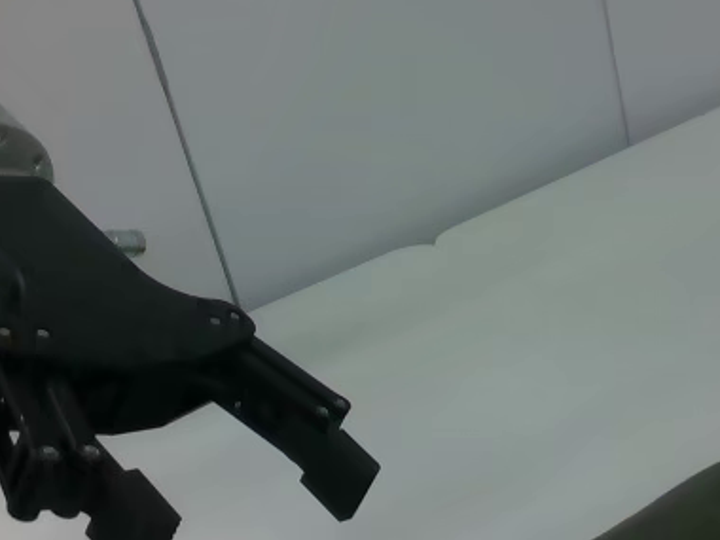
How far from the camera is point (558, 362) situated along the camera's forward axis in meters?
0.651

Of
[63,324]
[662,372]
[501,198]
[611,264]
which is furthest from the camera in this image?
[501,198]

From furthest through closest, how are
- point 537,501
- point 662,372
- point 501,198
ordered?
1. point 501,198
2. point 662,372
3. point 537,501

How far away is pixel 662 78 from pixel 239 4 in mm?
385

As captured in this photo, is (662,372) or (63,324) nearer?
(63,324)

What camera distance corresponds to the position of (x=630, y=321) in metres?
0.676

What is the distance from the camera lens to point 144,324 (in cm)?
34.2

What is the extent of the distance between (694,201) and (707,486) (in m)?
0.363

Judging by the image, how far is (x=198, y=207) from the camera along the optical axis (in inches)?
33.60

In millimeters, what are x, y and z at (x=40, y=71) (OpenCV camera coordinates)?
(-217, -136, 791)

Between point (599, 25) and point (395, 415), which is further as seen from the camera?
point (599, 25)

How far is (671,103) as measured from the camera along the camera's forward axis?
100.4 cm

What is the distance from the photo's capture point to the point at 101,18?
79.9cm

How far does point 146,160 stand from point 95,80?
0.066 metres

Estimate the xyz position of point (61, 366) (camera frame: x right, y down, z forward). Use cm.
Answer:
(-8.4, 2.7, 32.7)

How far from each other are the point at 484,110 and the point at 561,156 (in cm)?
8.7

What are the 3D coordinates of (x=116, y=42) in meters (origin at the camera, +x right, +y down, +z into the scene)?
(-0.169, -0.158, 0.806)

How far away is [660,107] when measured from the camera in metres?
1.000

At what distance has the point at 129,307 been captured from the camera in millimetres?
345

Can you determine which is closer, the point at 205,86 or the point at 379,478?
the point at 379,478

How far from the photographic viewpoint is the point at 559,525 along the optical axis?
1.669 feet

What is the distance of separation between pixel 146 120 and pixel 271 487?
32.8 cm

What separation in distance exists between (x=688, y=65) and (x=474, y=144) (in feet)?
0.720
